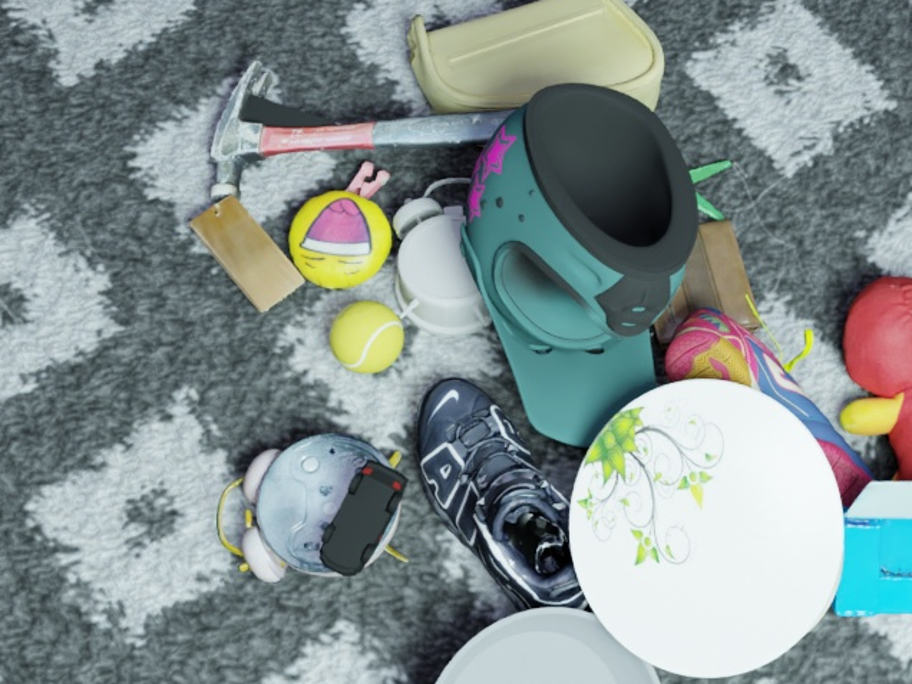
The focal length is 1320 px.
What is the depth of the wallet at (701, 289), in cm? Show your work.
Endpoints: (731, 222), (660, 342)
True span ≈ 13.0 cm
Span in the image = √((731 − 660)² + (342 − 222)²) = 139 px
Distance from the camera = focal length × true span ÷ span in the image = 1320 × 13.0 ÷ 139 = 123.5 cm
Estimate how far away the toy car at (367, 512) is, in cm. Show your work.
Endpoints: (391, 466), (334, 571)
True span ≈ 9.6 cm
Span in the image = √((391 − 334)² + (571 − 466)²) = 119 px
Distance from the camera = focal length × true span ÷ span in the image = 1320 × 9.6 ÷ 119 = 106.5 cm
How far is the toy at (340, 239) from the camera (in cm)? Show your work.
Endpoints: (288, 239), (393, 239)
True span ≈ 9.7 cm
Span in the image = 393 − 288 = 105 px
Distance from the camera = focal length × true span ÷ span in the image = 1320 × 9.7 ÷ 105 = 121.9 cm
